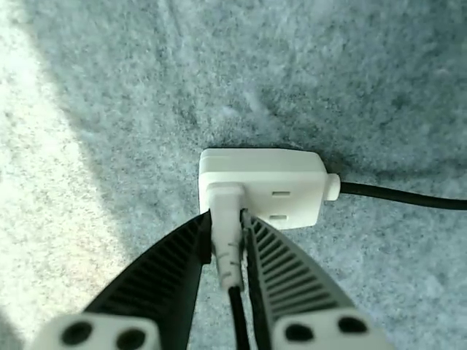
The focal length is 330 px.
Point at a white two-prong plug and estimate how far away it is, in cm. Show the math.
Pixel: (225, 198)
Endpoints: (226, 184), (226, 289)
Size in the image = 289 - 184 = 105 px
Actual size: about 3.8 cm
Depth = focal length * actual size / size in the image = 330 * 3.8 / 105 = 11.9 cm
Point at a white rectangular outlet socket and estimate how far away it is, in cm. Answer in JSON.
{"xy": [280, 171], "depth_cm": 12.5}
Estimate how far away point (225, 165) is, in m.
0.126
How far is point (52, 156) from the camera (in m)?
0.130
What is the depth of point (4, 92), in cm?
11.9
